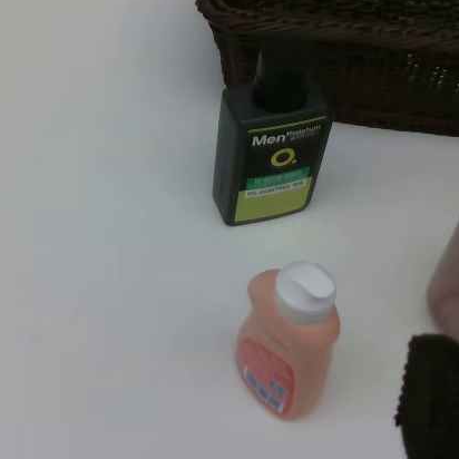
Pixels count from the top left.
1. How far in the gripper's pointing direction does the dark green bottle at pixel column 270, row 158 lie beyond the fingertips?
~34.7 centimetres.
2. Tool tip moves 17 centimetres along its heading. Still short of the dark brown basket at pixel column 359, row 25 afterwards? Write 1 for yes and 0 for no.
1
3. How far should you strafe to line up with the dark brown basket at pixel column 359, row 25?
Right: 14.3 centimetres.
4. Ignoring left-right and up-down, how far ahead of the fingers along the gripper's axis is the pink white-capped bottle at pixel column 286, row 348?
~21.6 centimetres.
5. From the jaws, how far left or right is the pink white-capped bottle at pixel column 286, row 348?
Right: 6.7 centimetres.
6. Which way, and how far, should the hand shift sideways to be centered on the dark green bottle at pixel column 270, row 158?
Right: 7.3 centimetres.
